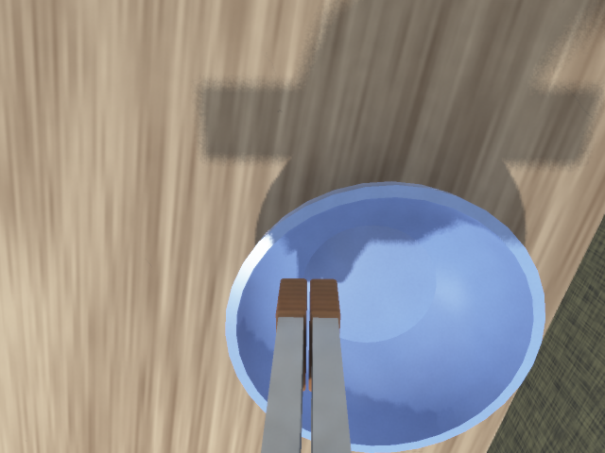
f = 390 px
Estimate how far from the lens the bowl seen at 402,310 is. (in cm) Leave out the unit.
13.6
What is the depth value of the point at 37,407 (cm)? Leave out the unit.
16.3
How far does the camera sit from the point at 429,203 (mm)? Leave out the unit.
108
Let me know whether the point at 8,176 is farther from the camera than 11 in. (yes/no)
no
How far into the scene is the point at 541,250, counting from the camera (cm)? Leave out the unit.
13.1
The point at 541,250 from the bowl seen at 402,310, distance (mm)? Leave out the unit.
50
